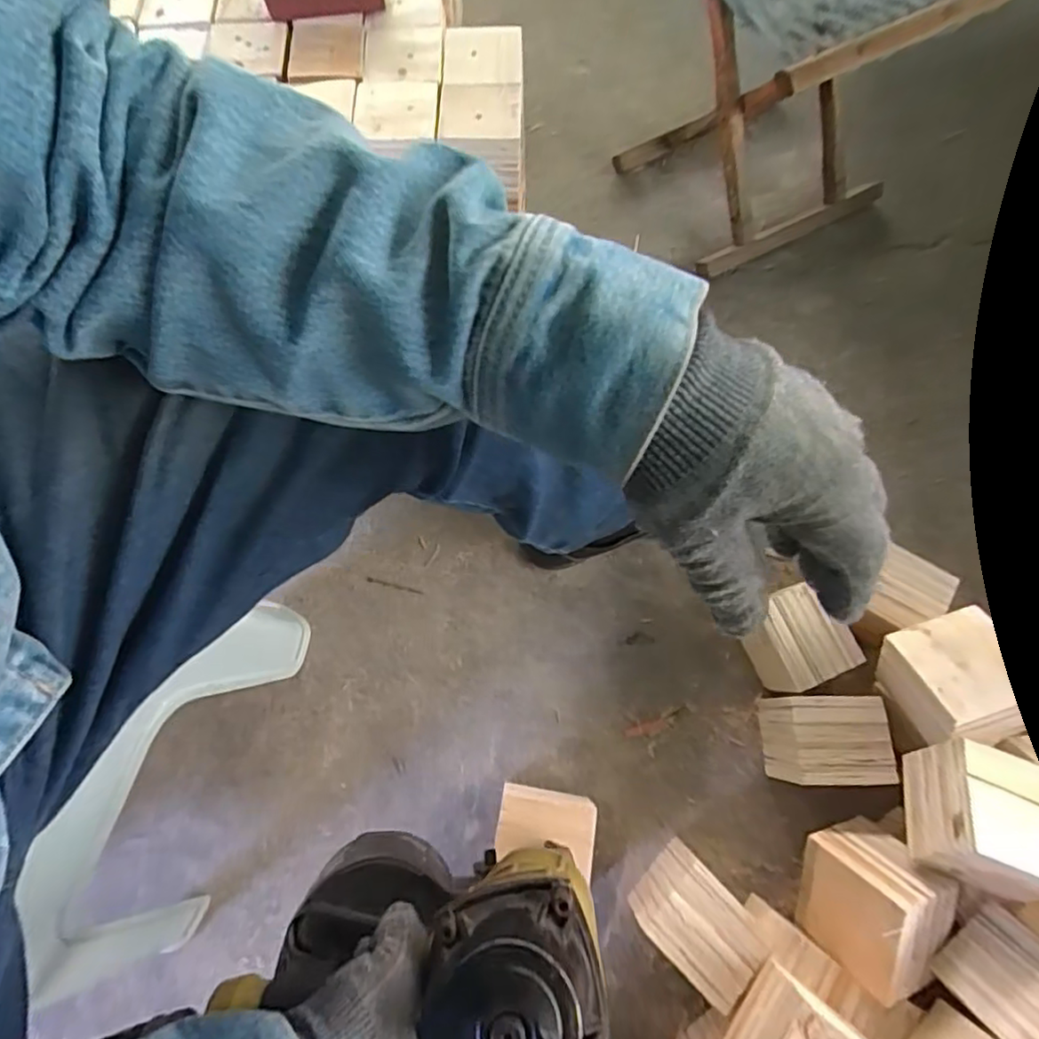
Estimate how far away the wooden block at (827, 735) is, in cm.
63.7
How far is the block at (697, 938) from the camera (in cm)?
58.2
